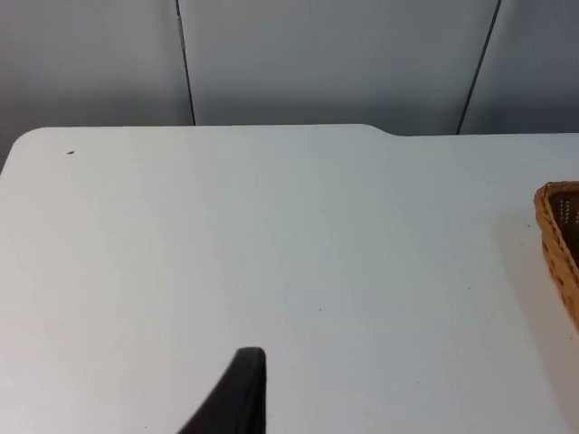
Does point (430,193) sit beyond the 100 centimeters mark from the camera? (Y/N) N
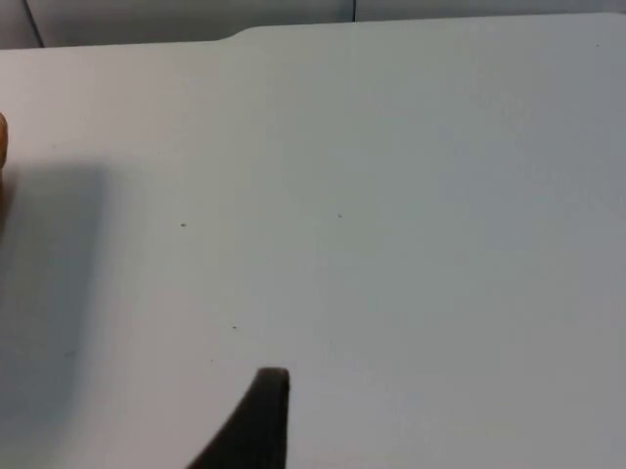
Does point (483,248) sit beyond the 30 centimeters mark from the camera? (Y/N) Y
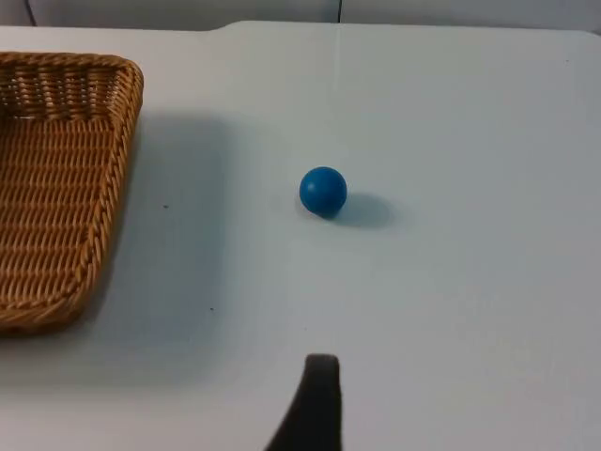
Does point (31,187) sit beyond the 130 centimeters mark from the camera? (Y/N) N
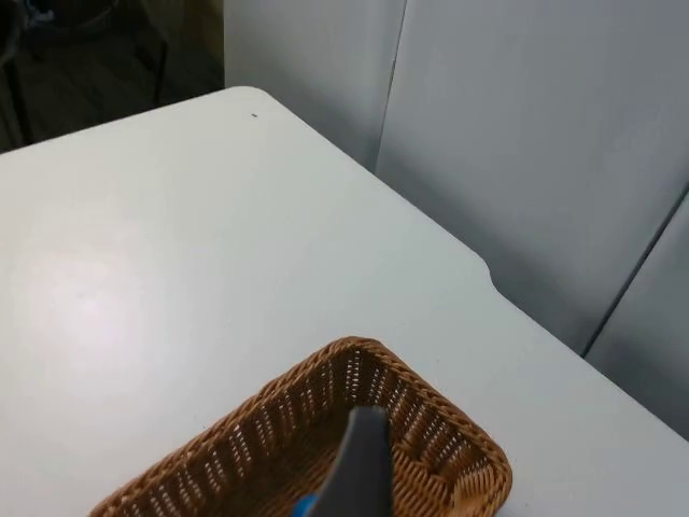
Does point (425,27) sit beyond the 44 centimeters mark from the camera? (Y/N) Y
